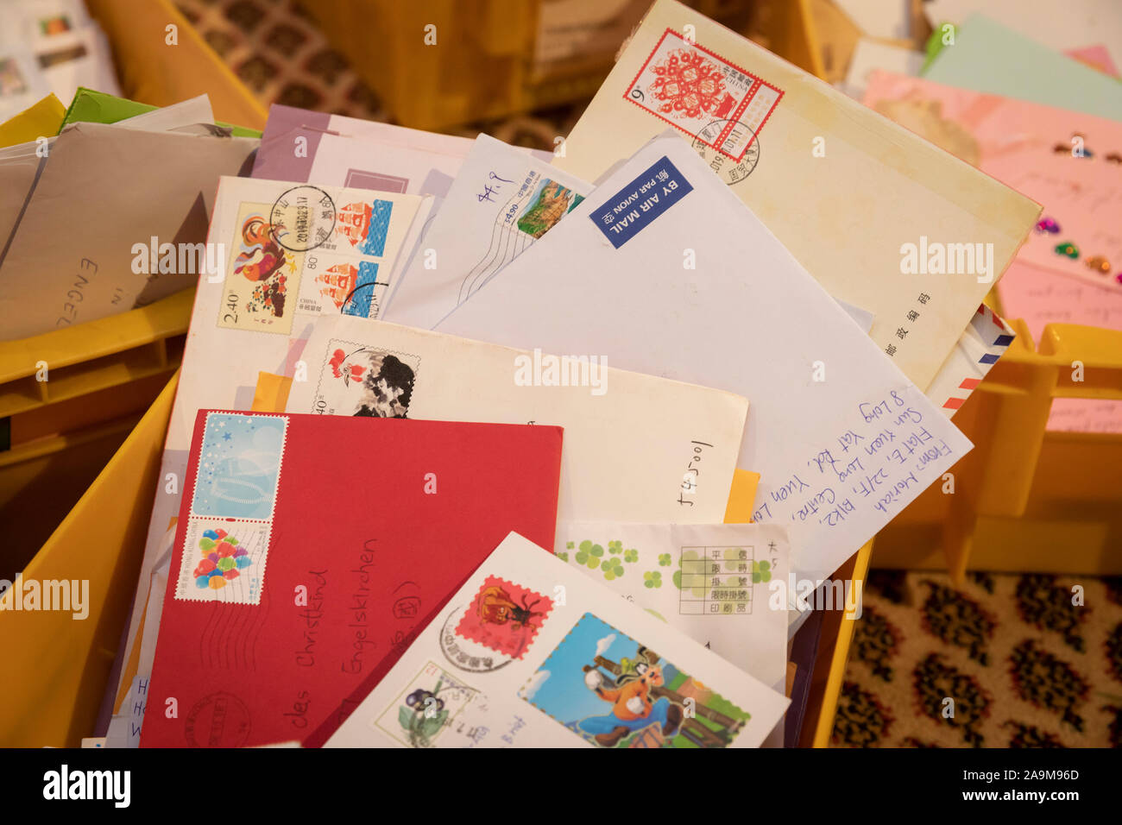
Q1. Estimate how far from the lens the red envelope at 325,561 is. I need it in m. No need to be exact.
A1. 0.38m or so.

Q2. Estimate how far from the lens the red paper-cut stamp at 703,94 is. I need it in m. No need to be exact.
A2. 0.44m or so.

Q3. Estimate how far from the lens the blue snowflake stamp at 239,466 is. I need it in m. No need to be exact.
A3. 0.38m or so.

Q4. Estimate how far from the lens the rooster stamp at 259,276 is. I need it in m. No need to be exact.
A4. 0.43m or so.

